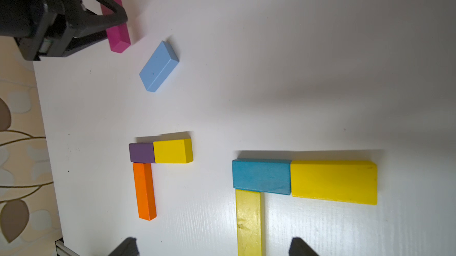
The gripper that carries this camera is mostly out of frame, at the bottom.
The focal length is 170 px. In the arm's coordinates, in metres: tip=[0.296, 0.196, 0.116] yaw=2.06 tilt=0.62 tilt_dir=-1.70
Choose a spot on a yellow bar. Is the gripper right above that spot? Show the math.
Yellow bar: at (329, 180)
Going straight down, the gripper lands at: (259, 195)
Error right in the image ≈ 0.058 m
Error up in the image ≈ 0.024 m
Image right, in the arm's axes = (cos(yaw), sin(yaw)) = (cos(2.06), sin(2.06)) = (-0.470, 0.883)
Image up, in the arm's axes = (-sin(yaw), cos(yaw)) = (-0.883, -0.470)
Move = error right × image right + error up × image up = 0.058 × (-0.470, 0.883) + 0.024 × (-0.883, -0.470) = (-0.048, 0.040) m
Goal = tip + move = (0.296, 0.196) + (-0.048, 0.040) = (0.248, 0.236) m
Length of the move = √((-0.048)² + 0.040²) = 0.062 m
Lined up (within 0.02 m)? 0.062 ≥ 0.02, so no
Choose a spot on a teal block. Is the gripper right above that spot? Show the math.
Teal block: at (257, 175)
Going straight down, the gripper lands at: (259, 195)
Error right in the image ≈ -0.002 m
Error up in the image ≈ 0.020 m
Image right, in the arm's axes = (cos(yaw), sin(yaw)) = (cos(2.06), sin(2.06)) = (-0.470, 0.883)
Image up, in the arm's axes = (-sin(yaw), cos(yaw)) = (-0.883, -0.470)
Move = error right × image right + error up × image up = -0.002 × (-0.470, 0.883) + 0.020 × (-0.883, -0.470) = (-0.017, -0.011) m
Goal = tip + move = (0.296, 0.196) + (-0.017, -0.011) = (0.279, 0.185) m
Length of the move = √((-0.017)² + (-0.011)²) = 0.02025 m
Lined up (within 0.02 m)? 0.02025 ≥ 0.02, so no
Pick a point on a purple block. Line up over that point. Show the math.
Purple block: at (140, 150)
Going straight down, the gripper lands at: (259, 195)
Error right in the image ≈ -0.182 m
Error up in the image ≈ 0.032 m
Image right, in the arm's axes = (cos(yaw), sin(yaw)) = (cos(2.06), sin(2.06)) = (-0.470, 0.883)
Image up, in the arm's axes = (-sin(yaw), cos(yaw)) = (-0.883, -0.470)
Move = error right × image right + error up × image up = -0.182 × (-0.470, 0.883) + 0.032 × (-0.883, -0.470) = (0.057, -0.176) m
Goal = tip + move = (0.296, 0.196) + (0.057, -0.176) = (0.353, 0.020) m
Length of the move = √(0.057² + (-0.176)²) = 0.185 m
Already lined up (within 0.02 m)? 0.185 ≥ 0.02, so no
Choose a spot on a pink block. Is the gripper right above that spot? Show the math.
Pink block: at (118, 36)
Going straight down, the gripper lands at: (259, 195)
Error right in the image ≈ -0.190 m
Error up in the image ≈ 0.178 m
Image right, in the arm's axes = (cos(yaw), sin(yaw)) = (cos(2.06), sin(2.06)) = (-0.470, 0.883)
Image up, in the arm's axes = (-sin(yaw), cos(yaw)) = (-0.883, -0.470)
Move = error right × image right + error up × image up = -0.190 × (-0.470, 0.883) + 0.178 × (-0.883, -0.470) = (-0.068, -0.251) m
Goal = tip + move = (0.296, 0.196) + (-0.068, -0.251) = (0.228, -0.055) m
Length of the move = √((-0.068)² + (-0.251)²) = 0.260 m
Lined up (within 0.02 m)? 0.260 ≥ 0.02, so no
